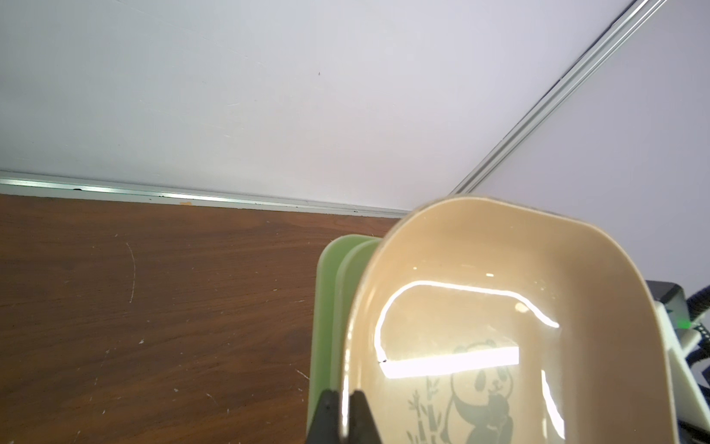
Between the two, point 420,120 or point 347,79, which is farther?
point 420,120

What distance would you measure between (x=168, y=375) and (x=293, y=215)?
11.22 inches

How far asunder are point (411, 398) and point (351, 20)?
36.0 cm

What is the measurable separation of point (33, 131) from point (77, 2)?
0.418ft

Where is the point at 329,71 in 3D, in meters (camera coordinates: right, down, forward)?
(-0.033, -0.178, 0.373)

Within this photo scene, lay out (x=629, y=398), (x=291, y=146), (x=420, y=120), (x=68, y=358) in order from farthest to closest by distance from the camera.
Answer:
(x=420, y=120)
(x=291, y=146)
(x=68, y=358)
(x=629, y=398)

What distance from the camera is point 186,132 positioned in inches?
13.32

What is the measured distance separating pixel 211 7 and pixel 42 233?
0.254 m

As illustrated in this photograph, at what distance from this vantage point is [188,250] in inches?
13.09

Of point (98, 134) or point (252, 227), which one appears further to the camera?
point (252, 227)

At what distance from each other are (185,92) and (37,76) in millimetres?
114

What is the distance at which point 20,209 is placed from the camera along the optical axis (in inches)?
10.20

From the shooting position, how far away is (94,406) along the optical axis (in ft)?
0.671

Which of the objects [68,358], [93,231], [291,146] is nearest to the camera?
[68,358]

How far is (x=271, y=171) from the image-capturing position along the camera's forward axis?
0.446 m

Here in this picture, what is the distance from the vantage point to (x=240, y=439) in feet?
0.806

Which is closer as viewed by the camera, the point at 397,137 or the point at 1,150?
the point at 1,150

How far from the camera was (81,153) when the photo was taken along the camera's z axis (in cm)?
29.8

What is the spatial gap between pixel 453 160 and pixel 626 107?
1.004ft

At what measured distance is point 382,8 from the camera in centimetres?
34.9

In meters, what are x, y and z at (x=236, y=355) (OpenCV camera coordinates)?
(-0.123, 0.129, 0.289)

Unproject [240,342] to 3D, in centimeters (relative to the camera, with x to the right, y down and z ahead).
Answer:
(-12.3, 12.0, 30.0)

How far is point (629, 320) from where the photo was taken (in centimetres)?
13.9
